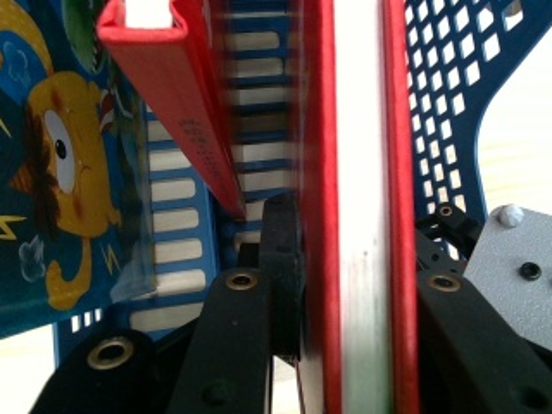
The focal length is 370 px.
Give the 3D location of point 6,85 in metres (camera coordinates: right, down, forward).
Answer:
(-0.094, -0.042, 0.132)

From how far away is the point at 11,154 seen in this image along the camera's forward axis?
5.19 inches

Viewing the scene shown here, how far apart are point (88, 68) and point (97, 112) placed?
23mm

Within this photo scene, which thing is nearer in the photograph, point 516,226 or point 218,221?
point 516,226

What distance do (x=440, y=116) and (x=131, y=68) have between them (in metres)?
0.253

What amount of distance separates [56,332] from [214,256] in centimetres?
10.6

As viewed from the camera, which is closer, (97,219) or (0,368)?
(97,219)

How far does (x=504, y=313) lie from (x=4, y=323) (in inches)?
5.84

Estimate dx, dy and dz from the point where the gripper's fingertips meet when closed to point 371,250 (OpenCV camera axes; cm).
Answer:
(0.1, 0.0, -5.4)

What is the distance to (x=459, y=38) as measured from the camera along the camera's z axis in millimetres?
227

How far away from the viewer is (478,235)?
152 millimetres

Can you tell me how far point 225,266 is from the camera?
0.287 m

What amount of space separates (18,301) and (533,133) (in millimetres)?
396

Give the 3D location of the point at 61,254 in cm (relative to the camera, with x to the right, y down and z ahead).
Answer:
(-8.9, 2.0, 15.7)

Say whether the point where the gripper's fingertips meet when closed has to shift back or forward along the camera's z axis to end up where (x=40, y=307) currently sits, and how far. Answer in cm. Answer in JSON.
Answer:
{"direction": "forward", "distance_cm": 2.9}

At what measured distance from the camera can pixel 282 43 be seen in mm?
316

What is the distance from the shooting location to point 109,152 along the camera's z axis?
0.215m

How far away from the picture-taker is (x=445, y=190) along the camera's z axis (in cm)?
26.9

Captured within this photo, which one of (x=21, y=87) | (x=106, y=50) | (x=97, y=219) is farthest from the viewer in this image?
(x=106, y=50)

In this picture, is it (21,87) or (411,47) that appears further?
(411,47)

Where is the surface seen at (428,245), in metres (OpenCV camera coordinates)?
(0.069, 0.018, 0.167)

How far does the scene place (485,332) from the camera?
0.059 m

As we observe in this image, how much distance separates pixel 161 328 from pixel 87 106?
6.54 inches

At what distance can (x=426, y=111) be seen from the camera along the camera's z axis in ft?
0.896

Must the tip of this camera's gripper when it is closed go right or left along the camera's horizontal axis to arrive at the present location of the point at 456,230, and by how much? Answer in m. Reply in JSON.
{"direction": "right", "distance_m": 0.064}

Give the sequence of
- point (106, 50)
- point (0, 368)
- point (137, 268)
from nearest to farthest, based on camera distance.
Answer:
point (106, 50), point (137, 268), point (0, 368)

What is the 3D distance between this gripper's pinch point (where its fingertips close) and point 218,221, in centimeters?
18.7
